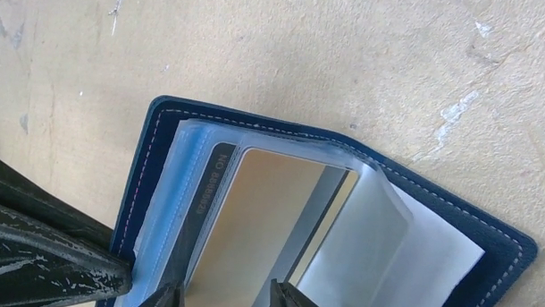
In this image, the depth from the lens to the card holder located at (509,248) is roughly 128 mm.
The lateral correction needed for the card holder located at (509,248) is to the right.
